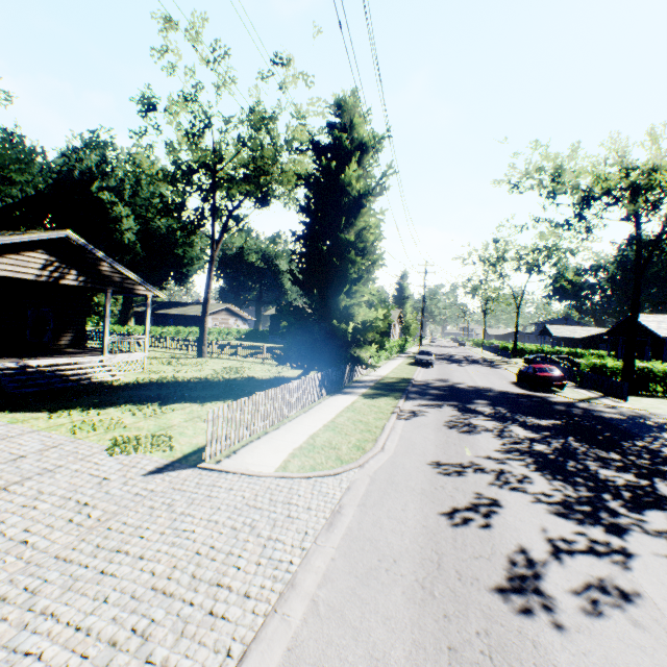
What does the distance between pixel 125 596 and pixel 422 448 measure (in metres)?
7.85

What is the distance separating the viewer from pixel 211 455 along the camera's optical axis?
26.0 feet

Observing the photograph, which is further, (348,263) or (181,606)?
(348,263)

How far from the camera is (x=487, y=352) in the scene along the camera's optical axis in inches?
2714

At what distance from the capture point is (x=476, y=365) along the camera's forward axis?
3897cm

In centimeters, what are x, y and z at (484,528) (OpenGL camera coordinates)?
(269, -349, -596)

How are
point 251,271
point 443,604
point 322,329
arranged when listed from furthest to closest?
point 251,271 > point 322,329 > point 443,604

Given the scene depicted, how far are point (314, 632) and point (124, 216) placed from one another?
4882cm

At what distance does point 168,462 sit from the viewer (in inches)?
306

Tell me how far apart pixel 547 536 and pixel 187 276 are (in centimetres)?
5355

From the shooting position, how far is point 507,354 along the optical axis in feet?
177

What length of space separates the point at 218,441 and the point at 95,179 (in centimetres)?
4682

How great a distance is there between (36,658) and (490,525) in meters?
6.39

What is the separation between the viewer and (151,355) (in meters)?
26.7

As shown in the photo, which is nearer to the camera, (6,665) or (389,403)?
(6,665)

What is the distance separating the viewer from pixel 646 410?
60.7ft

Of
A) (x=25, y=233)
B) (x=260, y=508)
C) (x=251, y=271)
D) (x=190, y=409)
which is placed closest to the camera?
(x=260, y=508)

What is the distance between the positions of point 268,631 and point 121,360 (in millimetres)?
18076

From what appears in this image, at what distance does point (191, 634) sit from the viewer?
11.7 ft

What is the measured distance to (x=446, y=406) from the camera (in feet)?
51.6

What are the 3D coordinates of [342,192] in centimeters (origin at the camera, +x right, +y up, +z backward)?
(45, 724, -1711)

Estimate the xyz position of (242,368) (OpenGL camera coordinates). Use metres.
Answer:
(-6.41, -2.45, -23.44)

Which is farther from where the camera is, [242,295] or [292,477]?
[242,295]
